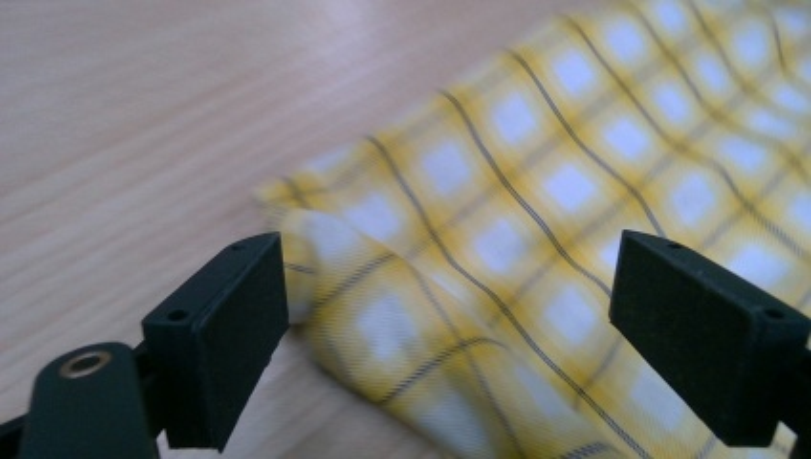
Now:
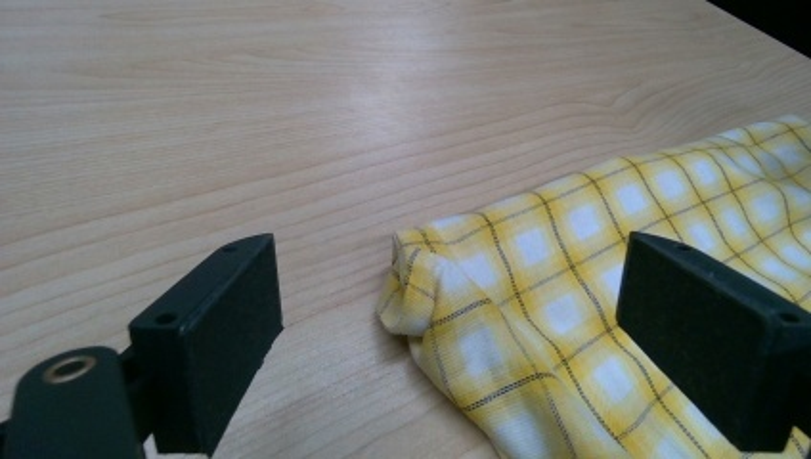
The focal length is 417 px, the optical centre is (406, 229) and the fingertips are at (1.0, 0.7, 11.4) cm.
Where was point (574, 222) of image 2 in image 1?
[501, 123]
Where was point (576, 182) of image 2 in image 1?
[500, 68]
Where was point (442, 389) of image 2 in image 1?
[347, 383]
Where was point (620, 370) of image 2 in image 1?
[580, 301]
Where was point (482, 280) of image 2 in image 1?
[380, 228]
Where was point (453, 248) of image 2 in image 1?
[336, 196]
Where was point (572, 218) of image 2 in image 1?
[498, 118]
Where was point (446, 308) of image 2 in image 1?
[331, 282]
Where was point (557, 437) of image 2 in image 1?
[495, 421]
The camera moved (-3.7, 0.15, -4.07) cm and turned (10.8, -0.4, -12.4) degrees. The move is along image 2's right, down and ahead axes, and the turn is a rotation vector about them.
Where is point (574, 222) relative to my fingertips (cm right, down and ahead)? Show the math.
Match in image 1: (501, 123)
Lens distortion: small
Without the rotation = (501, 123) rotated by (-10.8, 0.4, 12.4) degrees = (513, 225)
Parallax in x = 513 - 574 = -61 px
Pixels from centre = 513 - 406 = 107 px
Depth = (focal length * move right - pixels from centre * move ahead) / parallax = (417 * (-3.7) - 107 * (-4.07)) / (-61) = (-1542.9 - (-435.49)) / (-61) = -1107.41 / (-61) = 18.2 cm
Right of the camera = (x - centre x) * depth / focal length = (574 - 406) * 18.2 / 417 = 7.3 cm
Down from the camera = (y - centre y) * depth / focal length = (222 - 229) * 18.2 / 417 = -0.3 cm
From the fingertips = (right, down, depth) - fingertips = (7.3, -0.3, 18.2) - (1.0, 0.7, 11.4) = (6.3, -1.0, 6.8) cm
Is that point where the fingertips would close? no
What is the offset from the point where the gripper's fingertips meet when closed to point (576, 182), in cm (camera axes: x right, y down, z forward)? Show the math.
Match in image 1: (500, 68)
Lens distortion: small
Without the rotation = (500, 68) rotated by (-10.8, 0.4, 12.4) degrees = (521, 175)
Parallax in x = 521 - 576 = -55 px
Pixels from centre = 521 - 406 = 115 px
Depth = (focal length * move right - pixels from centre * move ahead) / parallax = (417 * (-3.7) - 115 * (-4.07)) / (-55) = (-1542.9 - (-468.05)) / (-55) = -1074.85 / (-55) = 19.5 cm
Right of the camera = (x - centre x) * depth / focal length = (576 - 406) * 19.5 / 417 = 7.9 cm
Down from the camera = (y - centre y) * depth / focal length = (182 - 229) * 19.5 / 417 = -2.2 cm
From the fingertips = (right, down, depth) - fingertips = (7.9, -2.2, 19.5) - (1.0, 0.7, 11.4) = (6.9, -2.9, 8.1) cm
Is that point where the fingertips would close? no
